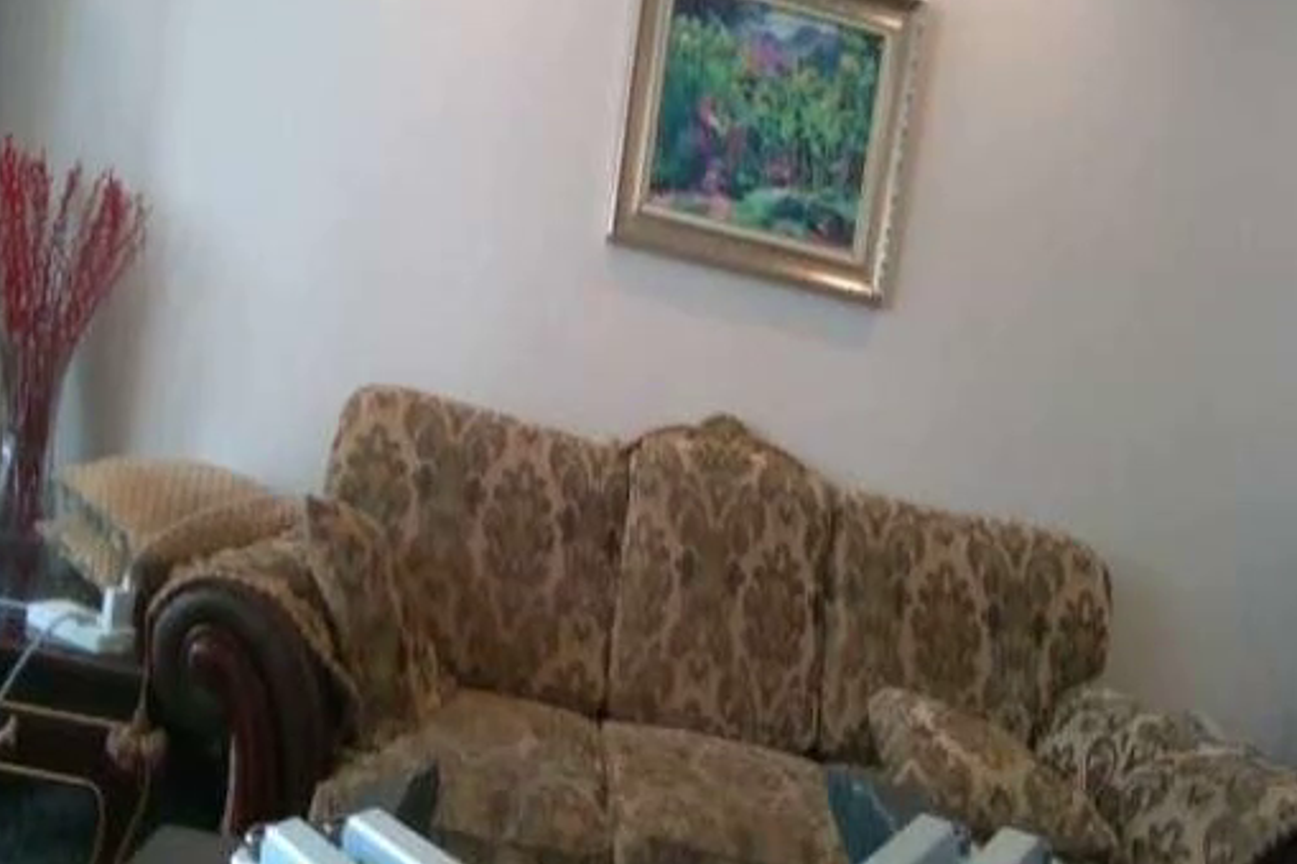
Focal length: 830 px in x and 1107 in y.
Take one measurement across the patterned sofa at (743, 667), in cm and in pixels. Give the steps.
Actual size: about 207.7 cm
Opposite edges: (181, 571), (1253, 755)
Size in the image = sqrt((1253 - 181)^2 + (755 - 571)^2) = 1088 px
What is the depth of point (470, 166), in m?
2.276
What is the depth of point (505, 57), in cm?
225.6
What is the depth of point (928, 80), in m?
2.301
